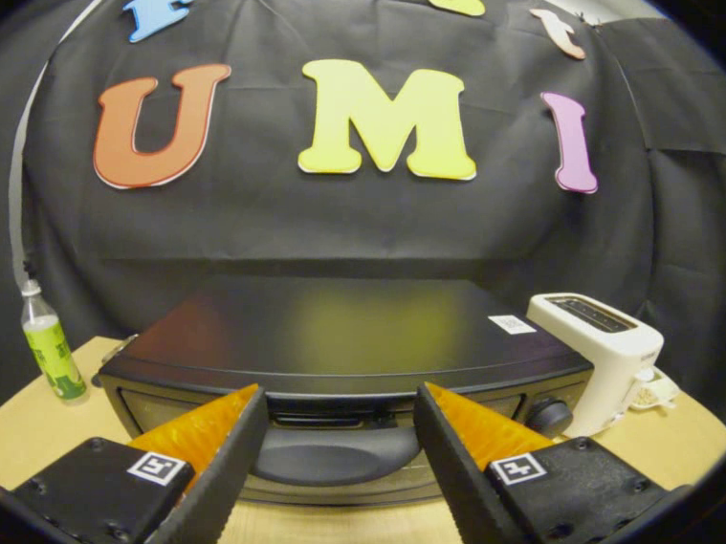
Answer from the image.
Input: How far away does the point located at x=549, y=415 sit from the point where this was shot?
Output: 157 mm
Input: how far between the white slot toaster located at x=599, y=353 and the small white sticker located at x=513, y=324
Output: 141 mm
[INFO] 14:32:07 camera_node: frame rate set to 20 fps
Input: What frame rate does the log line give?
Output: 20 fps
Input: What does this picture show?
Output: It shows a gripper reaching toward the handle of a black countertop appliance, with a toaster and a bottle nearby and colorful letters on a black backdrop.
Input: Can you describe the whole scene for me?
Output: A gripper with two black and orange fingers is in front of a black oven-like appliance on a light wooden table. A white toaster stands to the right and a bottle with a green label to the left. Behind them hangs a black cloth with large colorful letters on it.
Input: Tell me if the white slot toaster located at x=599, y=353 is nearer to the camera than 600 mm.
Output: Yes
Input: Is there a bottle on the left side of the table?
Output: Yes, there is.
